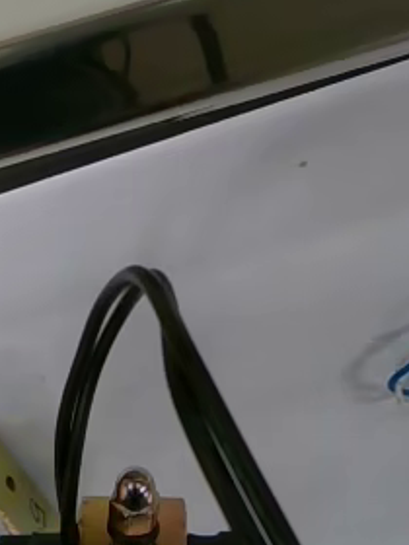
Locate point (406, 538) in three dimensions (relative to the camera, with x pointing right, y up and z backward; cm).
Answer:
(3.9, -5.2, -16.1)

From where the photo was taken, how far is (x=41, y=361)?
0.412 ft

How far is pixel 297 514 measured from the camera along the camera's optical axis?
5.97 inches

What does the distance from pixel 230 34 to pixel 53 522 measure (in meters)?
0.092

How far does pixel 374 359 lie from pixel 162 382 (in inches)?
1.49

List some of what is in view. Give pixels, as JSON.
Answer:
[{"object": "black lead", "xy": [193, 392]}]

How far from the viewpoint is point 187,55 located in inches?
3.17

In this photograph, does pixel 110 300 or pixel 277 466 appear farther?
pixel 277 466

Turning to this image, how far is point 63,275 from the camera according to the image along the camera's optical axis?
0.120m

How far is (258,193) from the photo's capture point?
0.121m

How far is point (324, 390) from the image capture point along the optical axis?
0.461ft

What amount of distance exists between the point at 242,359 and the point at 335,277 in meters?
0.021

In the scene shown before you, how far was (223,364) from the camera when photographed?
134 millimetres

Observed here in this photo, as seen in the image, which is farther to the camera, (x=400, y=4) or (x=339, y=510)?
(x=339, y=510)

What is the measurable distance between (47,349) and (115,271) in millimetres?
17

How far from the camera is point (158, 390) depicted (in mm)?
133

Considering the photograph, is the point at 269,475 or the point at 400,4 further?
the point at 269,475

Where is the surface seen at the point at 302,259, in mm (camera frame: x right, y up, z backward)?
(16, 2, -128)
